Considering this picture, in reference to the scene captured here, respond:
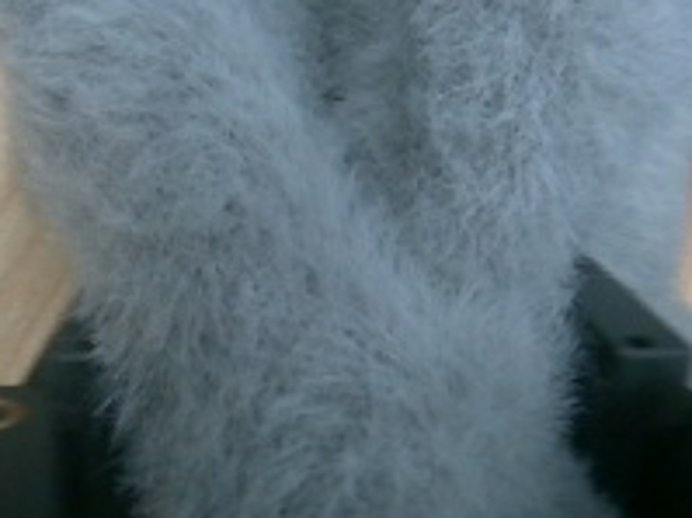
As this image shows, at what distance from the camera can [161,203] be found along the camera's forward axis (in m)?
0.079

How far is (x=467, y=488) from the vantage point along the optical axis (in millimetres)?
75

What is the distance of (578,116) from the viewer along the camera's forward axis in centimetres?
9.3

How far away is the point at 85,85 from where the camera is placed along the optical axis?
3.15 inches

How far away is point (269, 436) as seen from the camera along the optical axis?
73 millimetres

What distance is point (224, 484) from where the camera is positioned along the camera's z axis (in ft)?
0.237

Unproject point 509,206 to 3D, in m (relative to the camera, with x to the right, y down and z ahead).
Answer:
(0.019, -0.006, 0.089)

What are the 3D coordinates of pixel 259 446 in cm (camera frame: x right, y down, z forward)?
(-0.9, 1.9, 7.3)

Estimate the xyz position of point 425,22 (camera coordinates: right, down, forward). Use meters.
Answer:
(0.009, -0.027, 0.091)

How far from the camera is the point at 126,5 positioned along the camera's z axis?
8.2 cm

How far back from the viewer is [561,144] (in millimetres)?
92

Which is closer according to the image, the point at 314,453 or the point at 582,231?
the point at 314,453

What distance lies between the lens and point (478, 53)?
0.090 meters

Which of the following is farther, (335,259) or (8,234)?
(8,234)

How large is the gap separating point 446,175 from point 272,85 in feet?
0.074

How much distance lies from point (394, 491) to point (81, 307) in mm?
39

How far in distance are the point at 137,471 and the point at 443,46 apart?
0.058 m

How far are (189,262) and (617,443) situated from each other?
49mm

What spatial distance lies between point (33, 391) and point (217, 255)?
0.076 ft

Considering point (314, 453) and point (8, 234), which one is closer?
point (314, 453)

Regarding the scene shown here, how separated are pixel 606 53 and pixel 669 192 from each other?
0.022m
